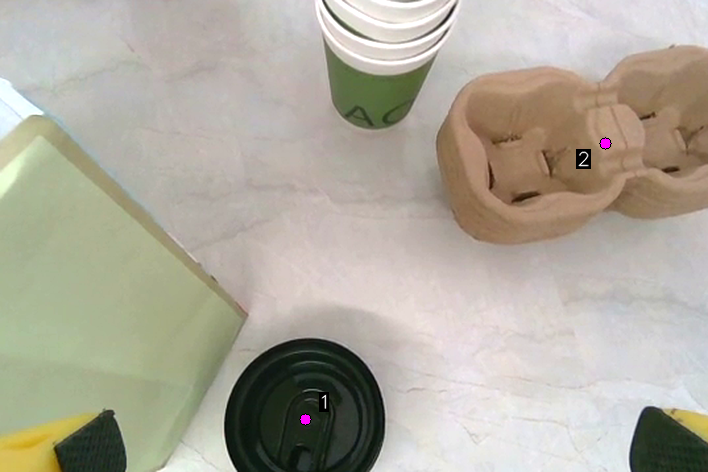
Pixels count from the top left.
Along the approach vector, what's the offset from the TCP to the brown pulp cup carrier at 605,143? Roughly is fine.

approx. 25 centimeters

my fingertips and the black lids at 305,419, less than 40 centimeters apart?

yes

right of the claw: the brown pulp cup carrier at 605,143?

yes

